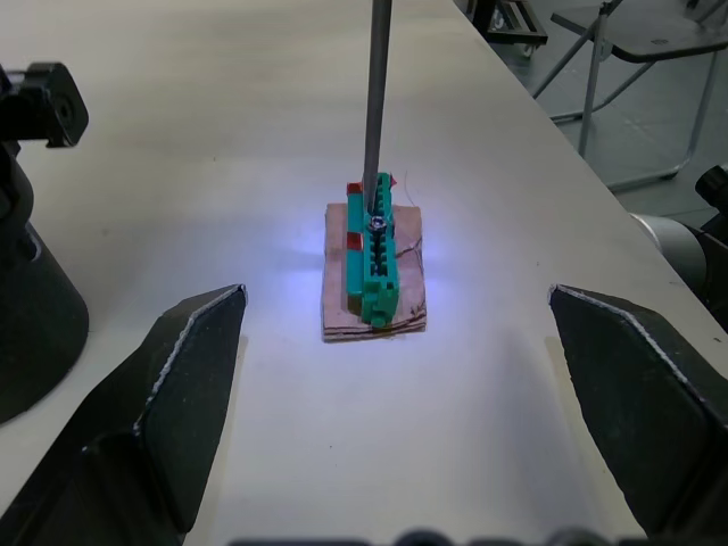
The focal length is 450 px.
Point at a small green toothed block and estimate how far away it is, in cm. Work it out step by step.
Pixel: (372, 278)
Endpoints: (347, 250), (395, 250)
Span in pixels = 395 − 347 = 48 px
Actual span ≈ 1.2 cm
Distance = focal length × actual span ÷ span in pixels = 450 × 1.2 ÷ 48 = 11.2 cm
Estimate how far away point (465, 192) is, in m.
0.144
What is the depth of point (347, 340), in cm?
10.7
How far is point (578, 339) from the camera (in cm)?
8.6
